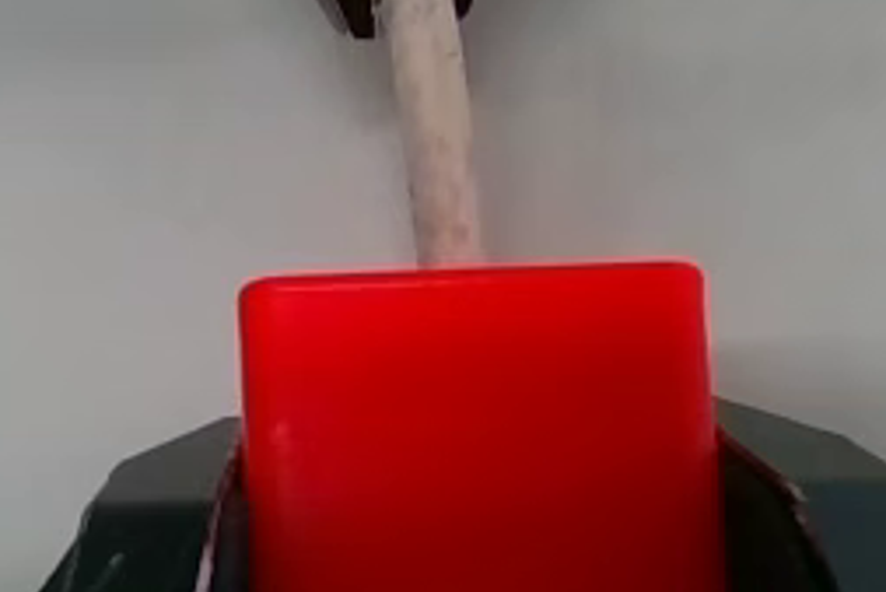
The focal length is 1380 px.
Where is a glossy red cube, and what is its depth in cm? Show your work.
Position in the image: (481, 513)
Edge pixels: (249, 519), (717, 499)
Size in the image = sqrt((717 - 249)^2 + (519 - 499)^2) = 468 px
Physical size ≈ 2.8 cm
Distance = focal length * physical size / size in the image = 1380 * 2.8 / 468 = 8.3 cm
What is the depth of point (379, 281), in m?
0.083
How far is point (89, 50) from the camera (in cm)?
11.2
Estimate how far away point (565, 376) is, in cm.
8.1
